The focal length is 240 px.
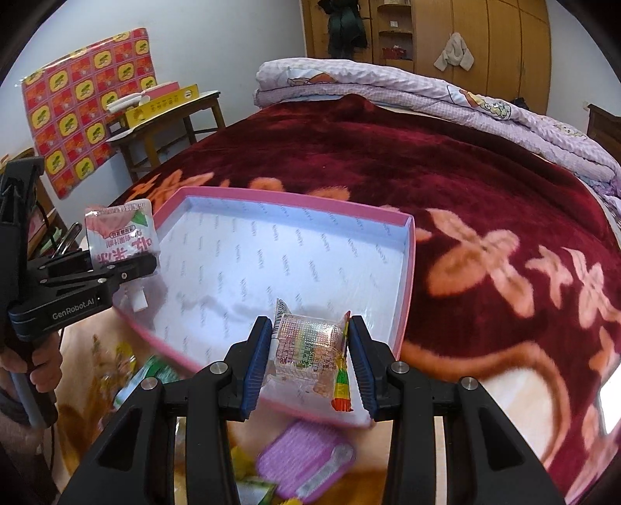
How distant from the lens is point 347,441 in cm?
11.3

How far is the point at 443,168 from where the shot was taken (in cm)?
34.9

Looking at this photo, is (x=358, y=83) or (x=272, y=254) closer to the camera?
(x=272, y=254)

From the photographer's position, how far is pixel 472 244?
8.36 inches

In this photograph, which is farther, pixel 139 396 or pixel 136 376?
pixel 136 376

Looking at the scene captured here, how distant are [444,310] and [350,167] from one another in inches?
10.06

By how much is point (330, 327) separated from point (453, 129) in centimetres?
61.4

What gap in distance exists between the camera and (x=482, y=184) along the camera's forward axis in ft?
1.026

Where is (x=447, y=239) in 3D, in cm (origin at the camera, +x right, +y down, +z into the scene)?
(14.2, -2.3, 22.0)

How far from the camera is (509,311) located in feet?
0.535

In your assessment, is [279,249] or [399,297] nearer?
[399,297]

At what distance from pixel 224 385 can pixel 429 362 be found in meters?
0.146

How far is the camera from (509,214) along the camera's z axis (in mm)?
255

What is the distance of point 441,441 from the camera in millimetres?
109

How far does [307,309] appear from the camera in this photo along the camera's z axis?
0.611 ft

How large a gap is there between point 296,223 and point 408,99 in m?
0.817

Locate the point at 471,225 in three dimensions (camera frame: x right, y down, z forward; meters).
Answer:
(0.193, -0.044, 0.239)
